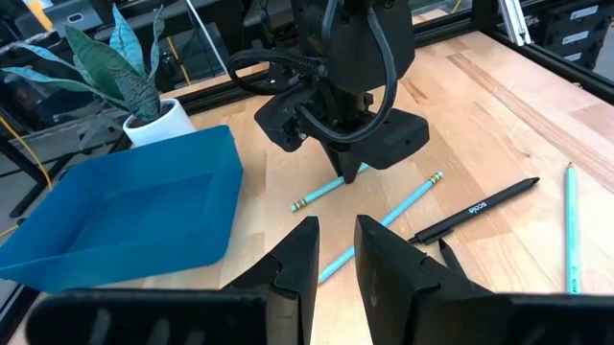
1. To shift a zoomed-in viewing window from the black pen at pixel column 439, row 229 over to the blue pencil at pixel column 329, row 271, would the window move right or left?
Left
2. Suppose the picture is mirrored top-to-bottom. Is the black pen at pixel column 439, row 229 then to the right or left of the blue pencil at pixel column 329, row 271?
Right
